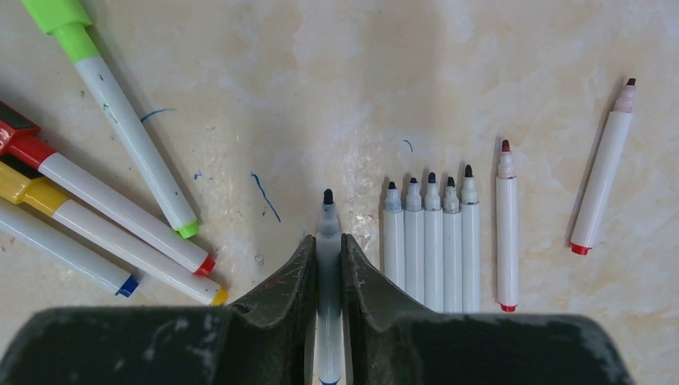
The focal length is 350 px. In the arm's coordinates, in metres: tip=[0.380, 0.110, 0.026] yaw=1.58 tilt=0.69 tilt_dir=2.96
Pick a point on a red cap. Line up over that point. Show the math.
Red cap: pixel (206, 268)
Going straight down, the gripper lands at: (330, 242)
Gap right in the picture ≈ -0.052 m
Gap up in the picture ≈ -0.009 m
Picture right, in the arm's axes = (cos(yaw), sin(yaw)) = (cos(1.58), sin(1.58)) = (-0.009, 1.000)
Picture up, in the arm's axes = (-sin(yaw), cos(yaw)) = (-1.000, -0.009)
Move = gap right · picture right + gap up · picture up = -0.052 · (-0.009, 1.000) + (-0.009) · (-1.000, -0.009) = (0.009, -0.052) m
Goal = tip + move = (0.380, 0.110) + (0.009, -0.052) = (0.389, 0.058) m
Distance to move = √(0.009² + (-0.052)²) = 0.053 m
Lined up already (within 0.02 m)? 0.053 ≥ 0.02, so no
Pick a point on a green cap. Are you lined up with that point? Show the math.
Green cap: pixel (62, 19)
Going straight down, the gripper lands at: (330, 242)
Gap right in the picture ≈ -0.088 m
Gap up in the picture ≈ 0.083 m
Picture right, in the arm's axes = (cos(yaw), sin(yaw)) = (cos(1.58), sin(1.58)) = (-0.009, 1.000)
Picture up, in the arm's axes = (-sin(yaw), cos(yaw)) = (-1.000, -0.009)
Move = gap right · picture right + gap up · picture up = -0.088 · (-0.009, 1.000) + 0.083 · (-1.000, -0.009) = (-0.082, -0.089) m
Goal = tip + move = (0.380, 0.110) + (-0.082, -0.089) = (0.298, 0.021) m
Distance to move = √((-0.082)² + (-0.089)²) = 0.121 m
Lined up (within 0.02 m)? 0.121 ≥ 0.02, so no
